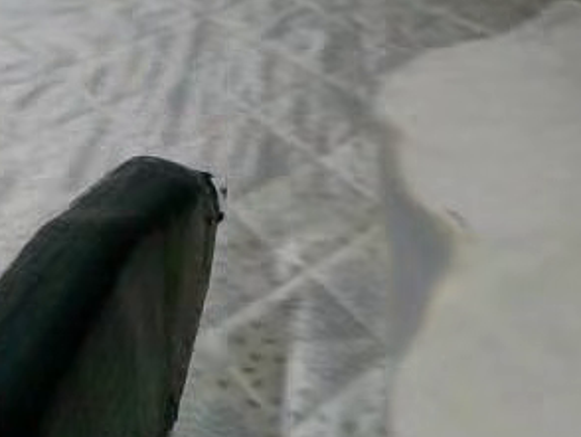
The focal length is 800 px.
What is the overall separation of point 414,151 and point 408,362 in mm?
172

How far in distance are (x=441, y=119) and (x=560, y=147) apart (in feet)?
0.371

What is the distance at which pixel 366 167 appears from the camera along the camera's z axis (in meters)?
0.719

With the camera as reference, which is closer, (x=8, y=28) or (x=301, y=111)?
(x=301, y=111)

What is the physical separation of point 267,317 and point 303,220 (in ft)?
0.331

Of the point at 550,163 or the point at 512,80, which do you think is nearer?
the point at 550,163

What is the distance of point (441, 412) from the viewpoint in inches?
15.67

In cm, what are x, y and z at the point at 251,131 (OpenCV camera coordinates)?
(-3.4, -8.1, 76.3)

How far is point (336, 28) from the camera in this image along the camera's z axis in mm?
888

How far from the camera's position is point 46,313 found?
0.071 metres

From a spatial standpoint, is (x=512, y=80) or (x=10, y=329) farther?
(x=512, y=80)

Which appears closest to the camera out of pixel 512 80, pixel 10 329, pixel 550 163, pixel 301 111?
pixel 10 329

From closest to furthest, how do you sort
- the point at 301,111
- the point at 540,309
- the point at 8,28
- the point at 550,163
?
the point at 540,309, the point at 550,163, the point at 301,111, the point at 8,28

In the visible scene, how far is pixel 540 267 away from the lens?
409 mm

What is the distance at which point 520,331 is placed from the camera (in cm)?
39.2

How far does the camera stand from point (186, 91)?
818 millimetres

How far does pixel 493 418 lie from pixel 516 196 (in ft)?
0.440

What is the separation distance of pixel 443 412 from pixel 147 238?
1.113 ft

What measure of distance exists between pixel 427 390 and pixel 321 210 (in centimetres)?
28.9

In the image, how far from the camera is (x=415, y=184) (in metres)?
0.525

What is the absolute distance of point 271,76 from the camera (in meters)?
0.830

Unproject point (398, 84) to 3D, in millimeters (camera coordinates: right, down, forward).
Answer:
(88, -109, 645)

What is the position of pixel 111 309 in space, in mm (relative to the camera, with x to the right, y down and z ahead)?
(-15, 8, 76)
